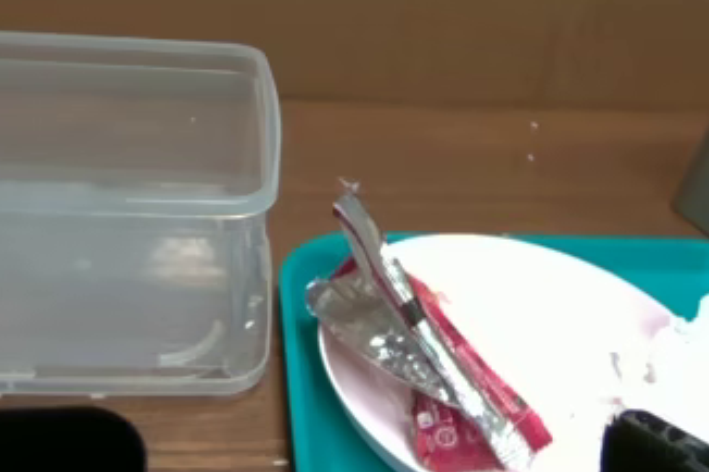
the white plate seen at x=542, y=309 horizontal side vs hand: right
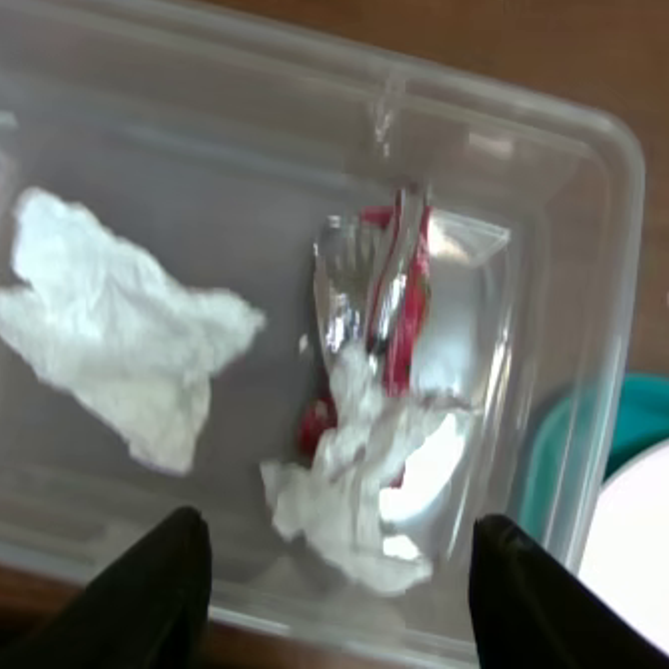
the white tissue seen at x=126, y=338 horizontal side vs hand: left
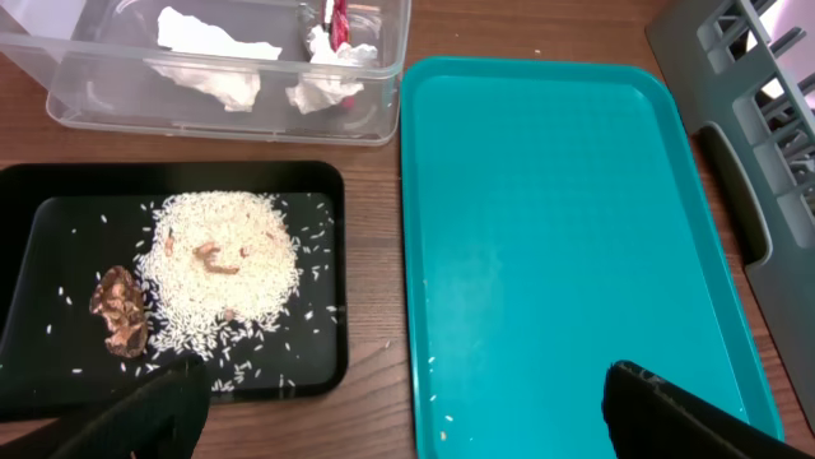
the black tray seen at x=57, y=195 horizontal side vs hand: left
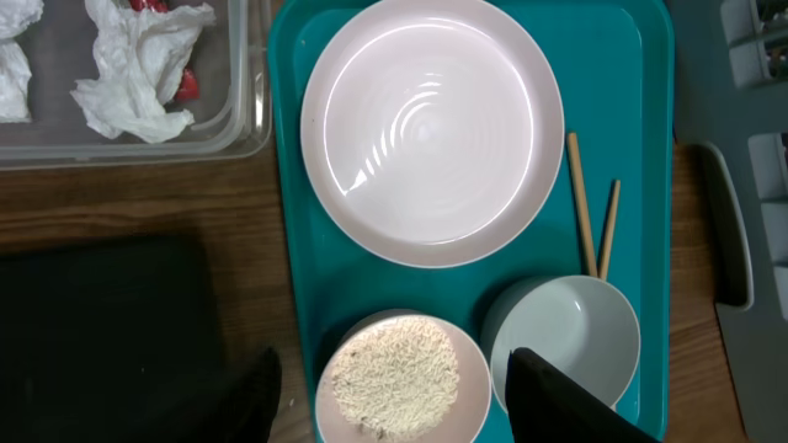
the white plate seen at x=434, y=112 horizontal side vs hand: right
